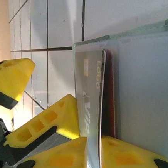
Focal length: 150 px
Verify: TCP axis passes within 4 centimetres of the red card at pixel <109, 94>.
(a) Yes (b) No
(a) Yes
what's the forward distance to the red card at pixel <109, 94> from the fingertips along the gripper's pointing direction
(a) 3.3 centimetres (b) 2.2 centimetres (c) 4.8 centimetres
(b) 2.2 centimetres
